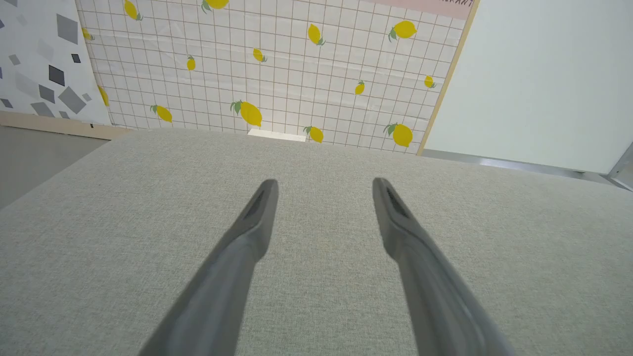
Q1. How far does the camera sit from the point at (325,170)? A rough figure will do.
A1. 14 inches

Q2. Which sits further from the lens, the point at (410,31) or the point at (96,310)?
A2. the point at (410,31)

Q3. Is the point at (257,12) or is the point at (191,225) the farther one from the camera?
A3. the point at (257,12)

